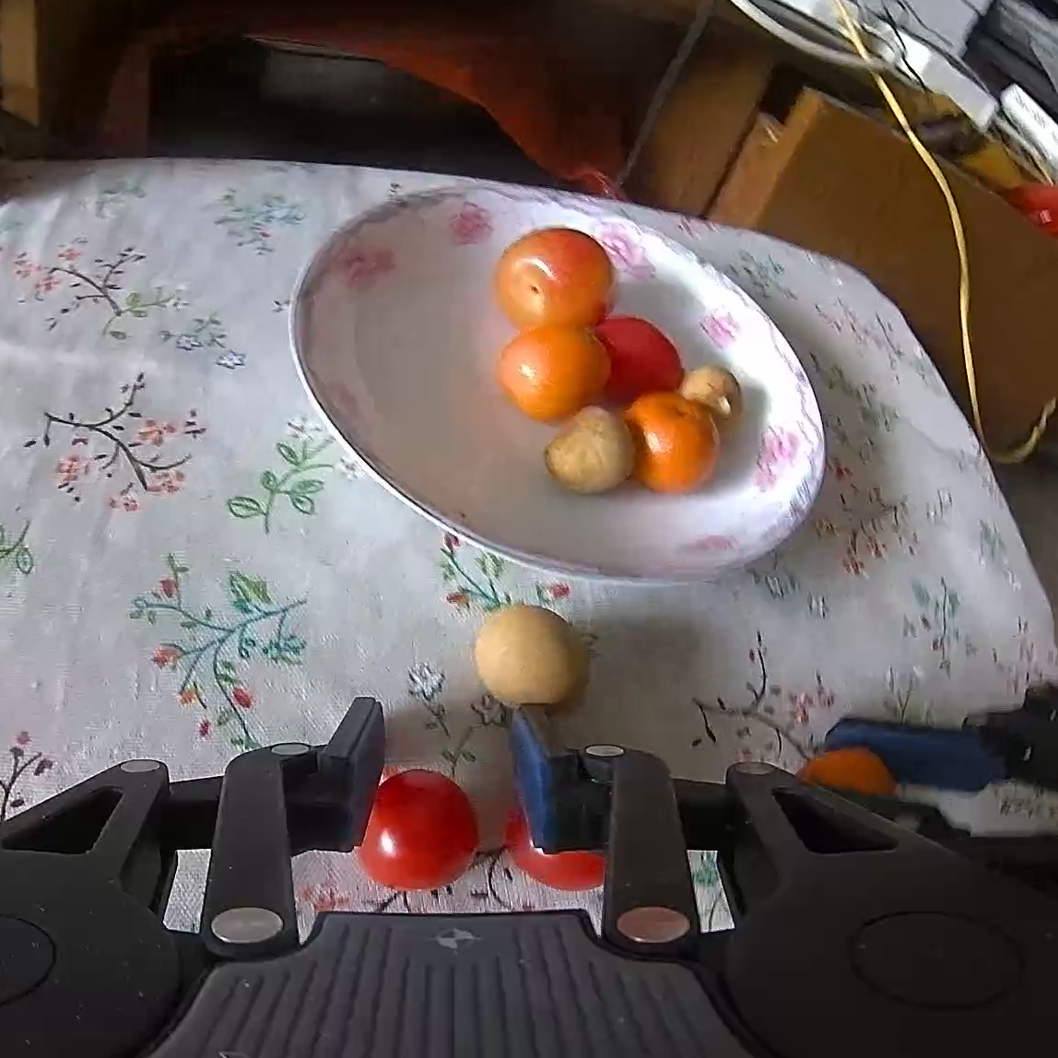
Question: Using screen coordinates where y increases downward, is the dy needed to move a cursor from the tan fruit at x=592, y=453 to the red tomato at x=422, y=824 positive or negative? Answer in JSON.
Answer: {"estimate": "positive"}

Question: If the tan fruit at x=592, y=453 is dragged toward the red tomato at x=422, y=824, which side of the tan fruit at x=592, y=453 trails, left or right? Answer in JSON.
Answer: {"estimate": "right"}

Question: Should the camera pan left to bring the cardboard box at x=832, y=183 to the centre of the shot? Answer in JSON.
Answer: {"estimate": "no"}

Question: Does hugging the right side of the frame give more or less clearance from the cardboard box at x=832, y=183 than hugging the left side? Answer in JSON.
Answer: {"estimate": "less"}

Question: With x increasing rightward in the image, would sorting the list [the tan fruit at x=592, y=453, the red tomato at x=422, y=824] by ascending x leave it unchanged? Answer in JSON.
Answer: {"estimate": "no"}

